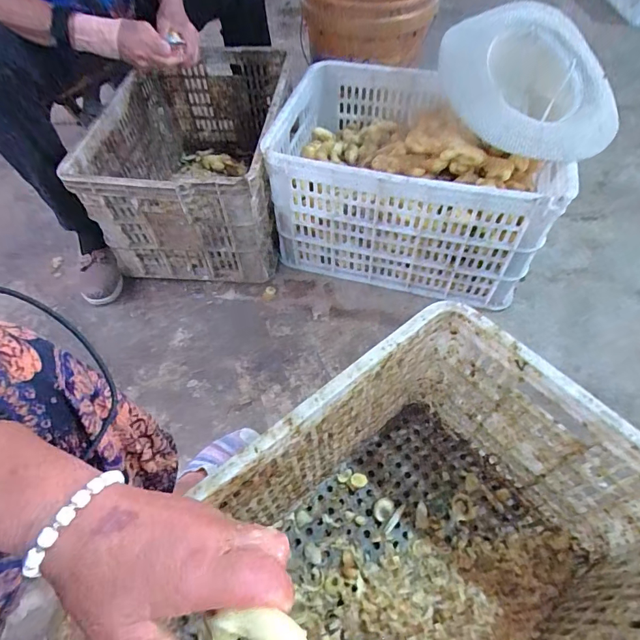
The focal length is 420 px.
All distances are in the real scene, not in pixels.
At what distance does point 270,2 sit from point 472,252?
1.68 metres

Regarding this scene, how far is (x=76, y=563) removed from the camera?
0.712 ft

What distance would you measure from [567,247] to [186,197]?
83.5cm

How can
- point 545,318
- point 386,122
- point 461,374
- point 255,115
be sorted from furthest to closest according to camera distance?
point 255,115
point 386,122
point 545,318
point 461,374

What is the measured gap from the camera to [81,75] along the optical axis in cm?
81.8

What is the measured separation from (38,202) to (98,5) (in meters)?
0.49

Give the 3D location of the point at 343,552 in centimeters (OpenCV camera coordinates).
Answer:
(3.3, 33.6, 61.0)

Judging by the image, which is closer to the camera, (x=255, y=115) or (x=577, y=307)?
(x=577, y=307)

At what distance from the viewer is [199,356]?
817mm

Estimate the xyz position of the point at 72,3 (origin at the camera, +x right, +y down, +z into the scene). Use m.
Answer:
(-0.462, -0.591, 0.788)

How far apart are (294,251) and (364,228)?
181 mm

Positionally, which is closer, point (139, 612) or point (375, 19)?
point (139, 612)

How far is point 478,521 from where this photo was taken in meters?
0.63

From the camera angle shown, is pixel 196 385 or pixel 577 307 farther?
pixel 577 307

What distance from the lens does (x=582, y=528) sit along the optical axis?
56.6 cm

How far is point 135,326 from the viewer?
870mm

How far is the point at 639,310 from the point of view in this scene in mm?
860

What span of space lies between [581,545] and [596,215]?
2.556ft

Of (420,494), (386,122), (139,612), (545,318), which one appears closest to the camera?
(139,612)

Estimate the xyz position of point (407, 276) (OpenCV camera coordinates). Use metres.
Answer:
(0.181, -0.090, 0.878)

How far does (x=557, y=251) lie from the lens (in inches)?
37.74

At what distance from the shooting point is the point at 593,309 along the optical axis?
0.86 m

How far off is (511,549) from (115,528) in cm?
57.0
